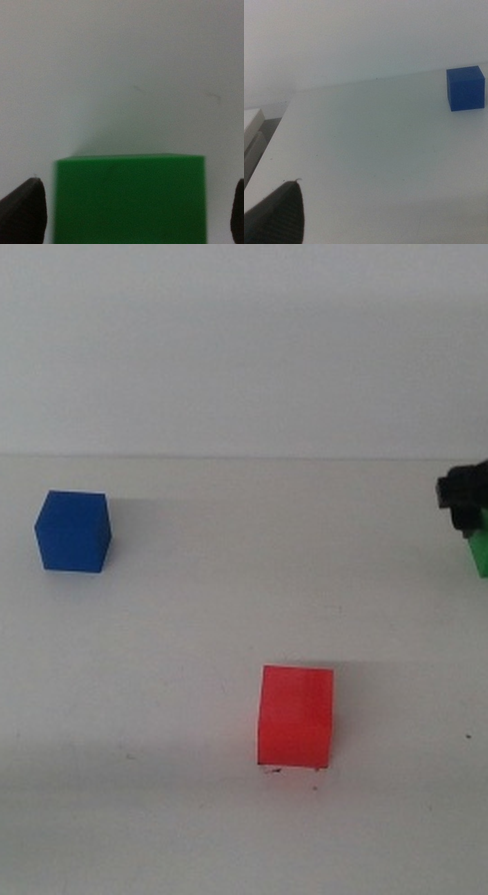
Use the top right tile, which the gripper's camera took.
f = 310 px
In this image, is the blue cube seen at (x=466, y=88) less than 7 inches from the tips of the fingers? No.
